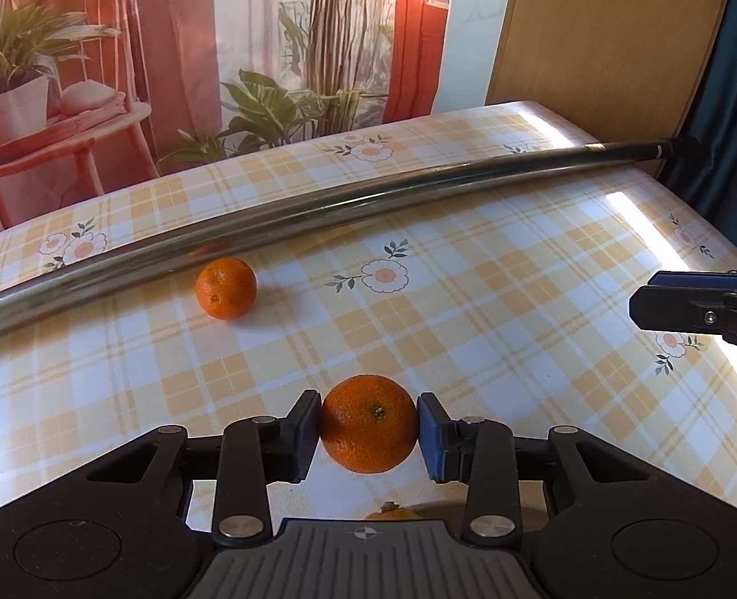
What's the camera depth reading for the checked tablecloth at (517, 314)? -> 26.3 centimetres
As seen in the photo, which lies farther from the camera: the surface at (555, 31) or the tangerine at (369, 423)? -> The surface at (555, 31)
I'm checking: the long metal pole at (318, 214) further than 66 centimetres from the camera? -> Nope
What is the distance between the camera and the surface at (205, 517)? -> 16.4 centimetres
i need the depth for the surface at (655, 377) -> 23.6 centimetres
Depth-wise, the surface at (286, 98) or the surface at (218, 38): which comes first? -> The surface at (218, 38)
Can you tell how far the surface at (729, 230) is from the camera? -> 42.0 centimetres
